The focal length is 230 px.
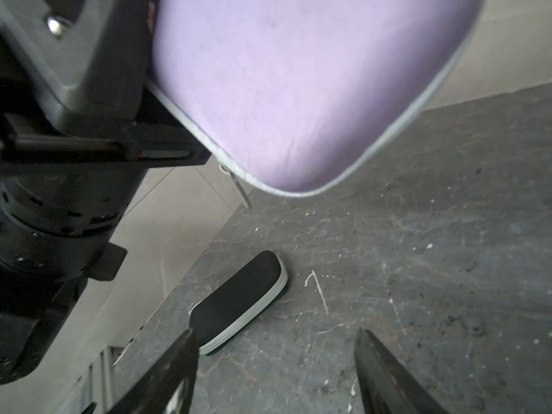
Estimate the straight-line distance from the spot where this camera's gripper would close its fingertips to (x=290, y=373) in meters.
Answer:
0.215

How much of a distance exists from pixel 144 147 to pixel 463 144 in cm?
41.7

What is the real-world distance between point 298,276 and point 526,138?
0.344 metres

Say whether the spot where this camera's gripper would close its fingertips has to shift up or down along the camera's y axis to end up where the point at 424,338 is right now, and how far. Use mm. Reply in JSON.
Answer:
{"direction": "down", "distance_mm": 65}

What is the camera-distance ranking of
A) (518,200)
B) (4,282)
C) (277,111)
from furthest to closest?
(518,200) > (4,282) > (277,111)

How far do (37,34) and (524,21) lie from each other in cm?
51.2

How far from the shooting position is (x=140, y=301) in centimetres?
58.2

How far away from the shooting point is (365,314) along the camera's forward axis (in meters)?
0.263

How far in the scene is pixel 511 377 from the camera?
171 millimetres

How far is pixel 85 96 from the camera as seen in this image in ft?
0.218

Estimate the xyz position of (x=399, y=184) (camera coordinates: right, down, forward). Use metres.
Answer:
(0.194, -0.033, 0.361)

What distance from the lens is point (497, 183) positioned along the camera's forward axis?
0.273m

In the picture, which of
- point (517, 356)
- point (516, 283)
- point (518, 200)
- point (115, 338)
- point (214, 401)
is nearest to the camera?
point (517, 356)

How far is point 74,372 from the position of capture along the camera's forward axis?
0.516 meters

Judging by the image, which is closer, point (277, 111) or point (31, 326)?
point (277, 111)

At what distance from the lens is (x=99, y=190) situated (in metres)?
0.108

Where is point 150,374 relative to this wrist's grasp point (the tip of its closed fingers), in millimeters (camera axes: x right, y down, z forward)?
(-40, -4, -25)

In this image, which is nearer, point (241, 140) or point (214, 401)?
point (241, 140)

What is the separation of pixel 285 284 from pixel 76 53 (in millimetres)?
316

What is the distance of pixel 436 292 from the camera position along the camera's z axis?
0.236m

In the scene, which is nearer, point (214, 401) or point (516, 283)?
point (516, 283)

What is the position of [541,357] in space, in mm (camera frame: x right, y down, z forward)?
(198, 104, 169)

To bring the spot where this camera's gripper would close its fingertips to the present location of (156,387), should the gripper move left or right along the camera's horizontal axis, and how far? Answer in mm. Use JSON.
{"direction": "left", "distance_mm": 36}

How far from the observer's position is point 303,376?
25.6 cm

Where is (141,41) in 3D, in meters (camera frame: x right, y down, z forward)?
(-0.041, -0.047, 0.072)

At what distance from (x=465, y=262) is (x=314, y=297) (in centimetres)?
17.6

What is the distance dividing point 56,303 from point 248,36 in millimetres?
186
